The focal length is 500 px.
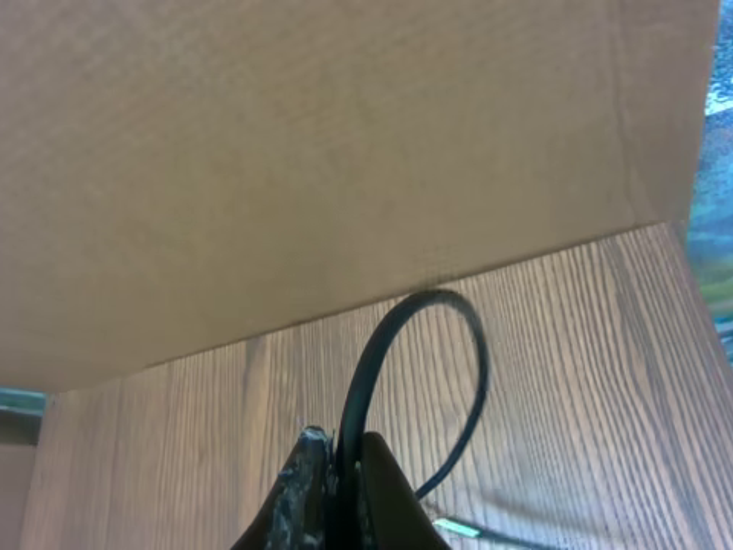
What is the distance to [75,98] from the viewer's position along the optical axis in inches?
8.68

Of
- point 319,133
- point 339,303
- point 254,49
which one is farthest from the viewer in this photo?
point 339,303

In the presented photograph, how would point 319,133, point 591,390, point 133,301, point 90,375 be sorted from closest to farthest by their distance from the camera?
point 319,133, point 591,390, point 133,301, point 90,375

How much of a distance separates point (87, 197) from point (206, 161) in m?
0.080

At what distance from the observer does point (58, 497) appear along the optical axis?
614mm

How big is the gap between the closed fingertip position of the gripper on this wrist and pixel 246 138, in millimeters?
203

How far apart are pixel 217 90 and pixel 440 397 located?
0.997 feet

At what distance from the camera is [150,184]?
28.1cm

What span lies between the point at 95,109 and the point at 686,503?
1.360 feet

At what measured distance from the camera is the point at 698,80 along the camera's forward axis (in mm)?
252

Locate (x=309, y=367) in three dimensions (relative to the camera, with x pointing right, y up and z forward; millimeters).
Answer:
(-58, -93, 498)

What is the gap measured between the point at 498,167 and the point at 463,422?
0.214m

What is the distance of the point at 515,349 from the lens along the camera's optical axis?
0.408 m

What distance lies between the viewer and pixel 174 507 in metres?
0.520

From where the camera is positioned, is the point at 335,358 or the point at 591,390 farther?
the point at 335,358

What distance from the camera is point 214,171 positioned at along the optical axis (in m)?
0.279

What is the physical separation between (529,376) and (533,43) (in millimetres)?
259

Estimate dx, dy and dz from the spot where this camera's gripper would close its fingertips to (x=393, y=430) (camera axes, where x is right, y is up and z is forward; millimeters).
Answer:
(25, -101, 339)

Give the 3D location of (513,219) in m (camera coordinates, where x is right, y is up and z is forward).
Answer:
(0.107, 0.041, 0.362)

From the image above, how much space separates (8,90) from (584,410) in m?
0.398

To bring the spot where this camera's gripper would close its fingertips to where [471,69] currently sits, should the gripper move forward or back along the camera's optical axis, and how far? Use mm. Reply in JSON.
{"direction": "forward", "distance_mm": 137}

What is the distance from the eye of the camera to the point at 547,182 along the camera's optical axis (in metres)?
0.324

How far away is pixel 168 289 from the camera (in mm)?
410

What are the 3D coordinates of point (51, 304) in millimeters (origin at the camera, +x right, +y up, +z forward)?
(-270, -25, 416)

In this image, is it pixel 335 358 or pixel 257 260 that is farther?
pixel 335 358

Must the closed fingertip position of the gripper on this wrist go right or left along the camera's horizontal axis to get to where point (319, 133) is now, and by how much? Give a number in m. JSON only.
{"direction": "left", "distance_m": 0.022}

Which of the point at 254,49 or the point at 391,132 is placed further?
the point at 391,132
